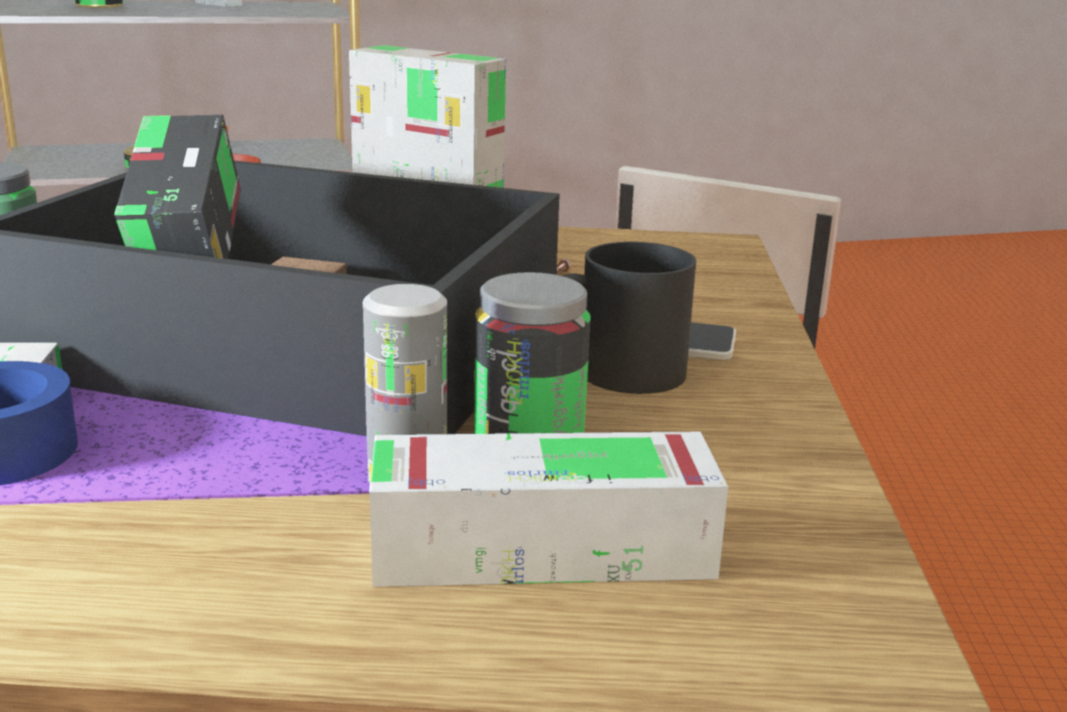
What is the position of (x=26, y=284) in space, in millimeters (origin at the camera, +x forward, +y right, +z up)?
(874, -392, 55)

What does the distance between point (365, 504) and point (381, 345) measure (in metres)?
0.11

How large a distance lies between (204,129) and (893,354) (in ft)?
10.03

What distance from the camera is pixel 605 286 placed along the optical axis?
2.955 feet

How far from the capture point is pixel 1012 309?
4055mm

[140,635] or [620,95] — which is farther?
[620,95]

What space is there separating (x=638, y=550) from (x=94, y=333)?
1.544 ft

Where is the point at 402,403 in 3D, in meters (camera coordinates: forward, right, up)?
(0.719, -0.084, -0.030)

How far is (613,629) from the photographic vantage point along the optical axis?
2.051 feet

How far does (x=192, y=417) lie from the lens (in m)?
0.85

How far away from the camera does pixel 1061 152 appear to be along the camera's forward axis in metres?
4.95

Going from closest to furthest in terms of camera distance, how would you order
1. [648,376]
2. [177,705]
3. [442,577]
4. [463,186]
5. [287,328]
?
1. [177,705]
2. [442,577]
3. [287,328]
4. [648,376]
5. [463,186]

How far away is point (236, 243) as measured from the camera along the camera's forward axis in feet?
3.76

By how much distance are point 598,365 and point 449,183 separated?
0.25 metres

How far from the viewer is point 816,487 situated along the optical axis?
78.5 centimetres

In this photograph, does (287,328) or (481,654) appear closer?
(481,654)

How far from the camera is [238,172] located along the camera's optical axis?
1.12 metres
